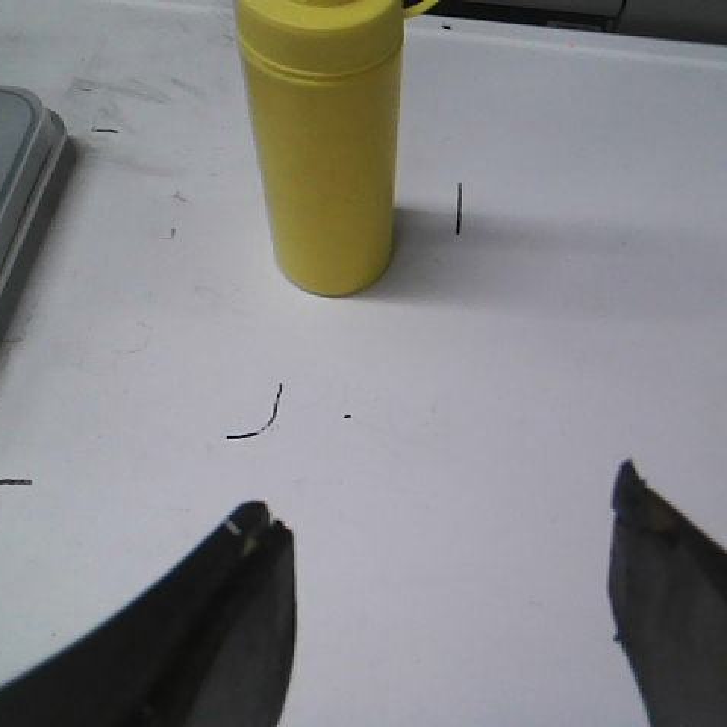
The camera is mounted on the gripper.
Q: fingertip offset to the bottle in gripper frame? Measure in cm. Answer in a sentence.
Expressed in the hand's own frame, the displacement to the bottle is 4.3 cm left, 7.3 cm up and 18.3 cm forward.
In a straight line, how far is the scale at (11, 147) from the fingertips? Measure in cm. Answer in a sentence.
The scale is located 36.2 cm from the end effector's fingertips.
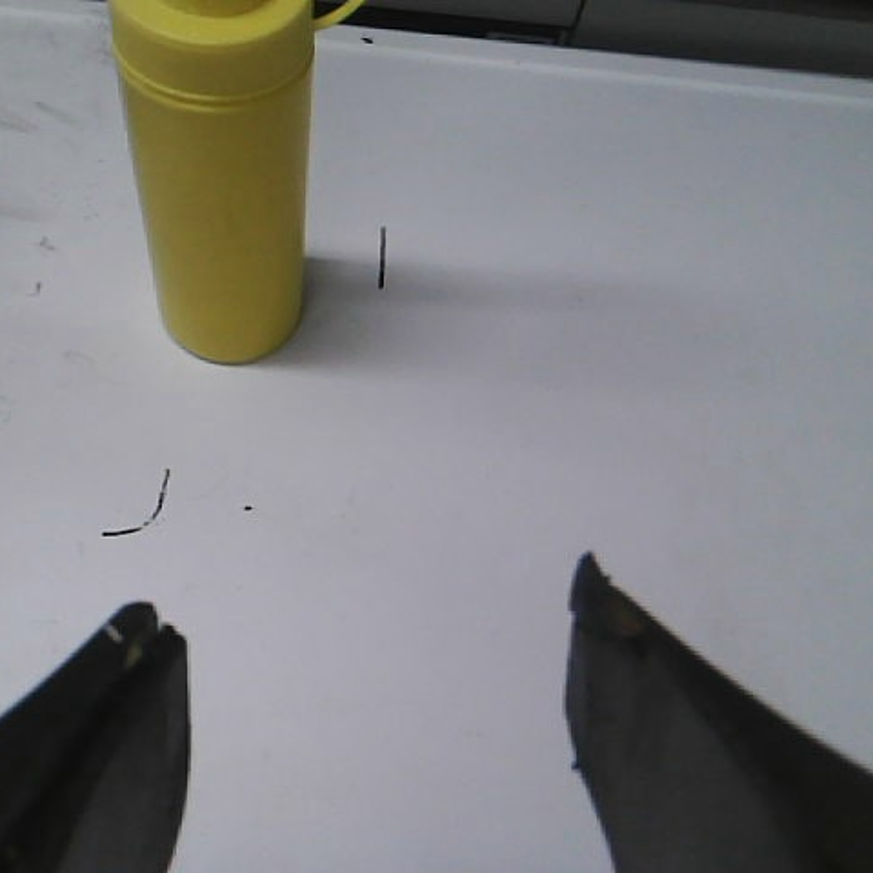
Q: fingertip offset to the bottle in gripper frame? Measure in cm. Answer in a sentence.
Expressed in the hand's own frame, the displacement to the bottle is 4.4 cm left, 7.3 cm up and 18.0 cm forward.
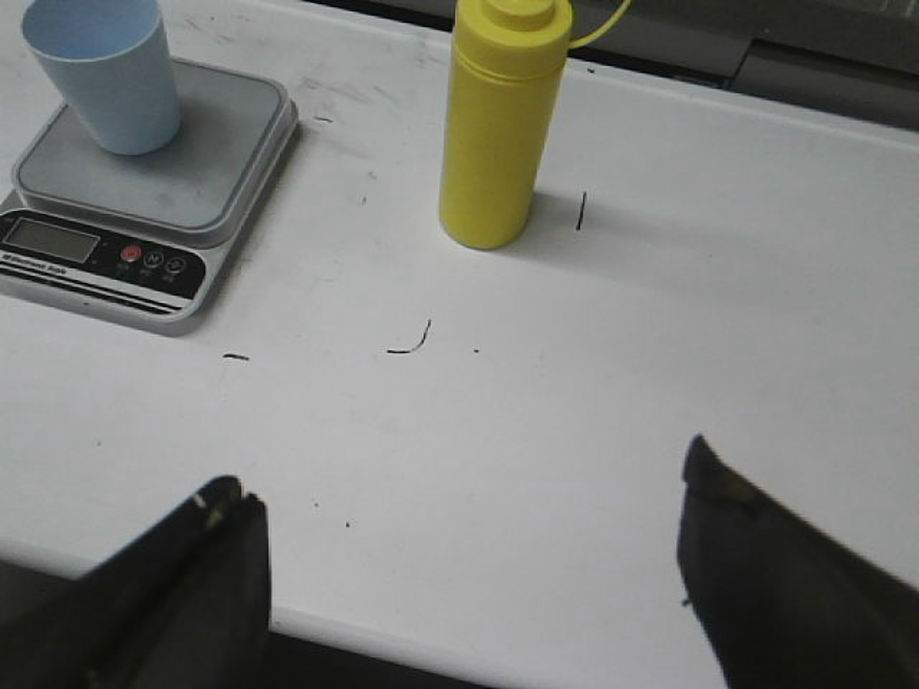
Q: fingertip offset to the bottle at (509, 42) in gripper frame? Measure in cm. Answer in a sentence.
Expressed in the hand's own frame, the displacement to the bottle is 2.2 cm right, 8.0 cm up and 28.0 cm forward.
